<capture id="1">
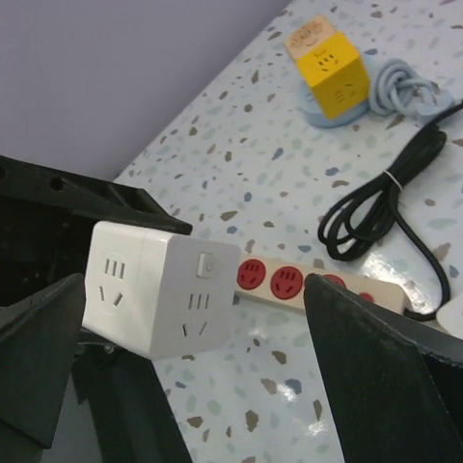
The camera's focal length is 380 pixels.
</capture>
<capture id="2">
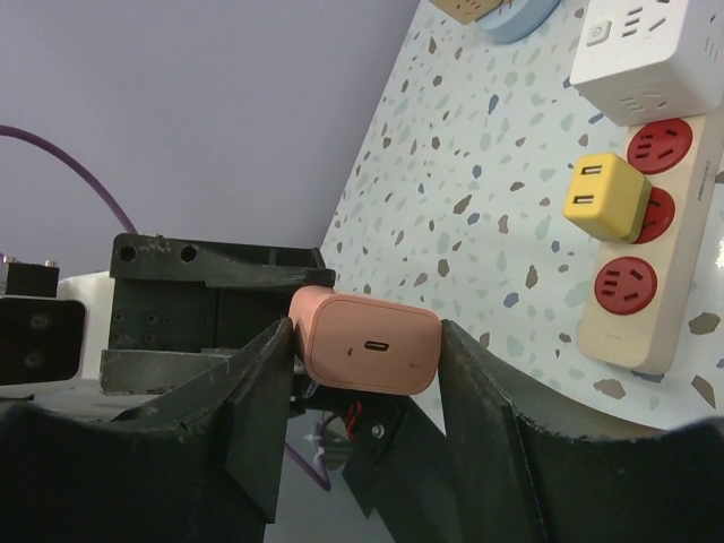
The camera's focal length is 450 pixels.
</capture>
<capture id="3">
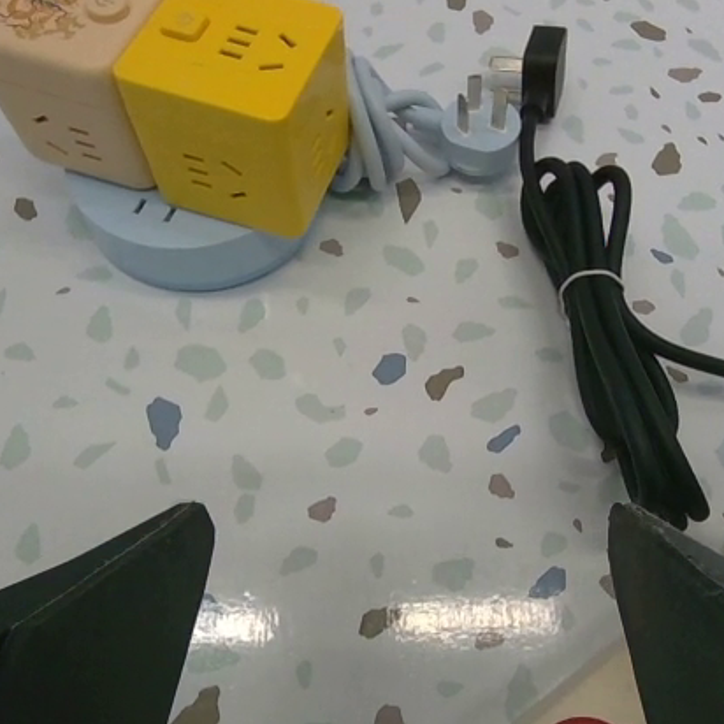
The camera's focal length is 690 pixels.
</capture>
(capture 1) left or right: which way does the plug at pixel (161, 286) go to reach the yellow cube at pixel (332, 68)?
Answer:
Right
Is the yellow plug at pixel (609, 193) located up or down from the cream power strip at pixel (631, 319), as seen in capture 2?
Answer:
Up
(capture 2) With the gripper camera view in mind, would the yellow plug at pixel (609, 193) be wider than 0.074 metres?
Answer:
No
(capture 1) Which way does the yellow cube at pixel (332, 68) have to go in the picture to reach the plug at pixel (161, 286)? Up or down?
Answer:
Down
